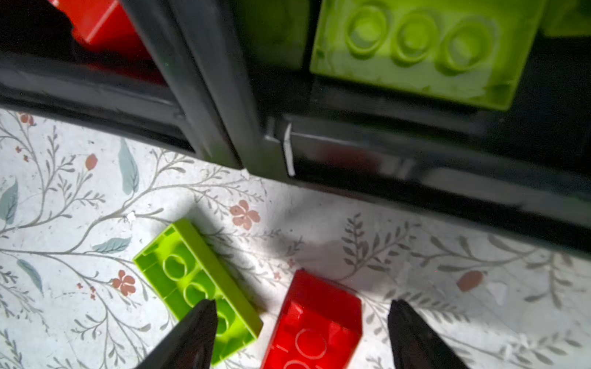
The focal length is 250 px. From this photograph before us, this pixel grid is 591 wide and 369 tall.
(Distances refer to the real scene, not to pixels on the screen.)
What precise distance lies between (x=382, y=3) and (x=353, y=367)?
0.476 ft

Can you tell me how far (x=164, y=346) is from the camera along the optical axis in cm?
7.4

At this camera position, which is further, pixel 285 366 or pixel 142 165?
pixel 142 165

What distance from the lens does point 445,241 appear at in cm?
10.2

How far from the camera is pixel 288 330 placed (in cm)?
10.1

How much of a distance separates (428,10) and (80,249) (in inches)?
7.95

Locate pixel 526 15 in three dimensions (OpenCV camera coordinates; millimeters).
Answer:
(69, -47, 69)

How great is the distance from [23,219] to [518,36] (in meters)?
0.253

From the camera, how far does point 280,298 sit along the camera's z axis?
0.408 ft

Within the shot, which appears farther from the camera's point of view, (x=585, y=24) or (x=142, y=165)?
(x=142, y=165)

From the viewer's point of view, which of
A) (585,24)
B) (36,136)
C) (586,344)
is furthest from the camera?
(36,136)

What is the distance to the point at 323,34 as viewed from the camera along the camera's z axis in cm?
8.5

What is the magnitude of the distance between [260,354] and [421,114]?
0.133 metres

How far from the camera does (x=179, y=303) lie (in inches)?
5.02

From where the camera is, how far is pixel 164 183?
0.419ft

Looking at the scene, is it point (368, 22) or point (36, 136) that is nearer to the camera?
point (368, 22)

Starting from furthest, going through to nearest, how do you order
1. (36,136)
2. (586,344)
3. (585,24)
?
(36,136)
(586,344)
(585,24)

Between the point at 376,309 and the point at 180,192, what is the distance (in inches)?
4.23

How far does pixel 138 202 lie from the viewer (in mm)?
134

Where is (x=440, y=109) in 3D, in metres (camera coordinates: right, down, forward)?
(0.055, -0.027, 0.090)

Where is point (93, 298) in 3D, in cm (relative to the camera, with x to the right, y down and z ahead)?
(-11.9, 6.3, 15.5)

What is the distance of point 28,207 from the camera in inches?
6.00

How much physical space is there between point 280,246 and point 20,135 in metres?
0.158
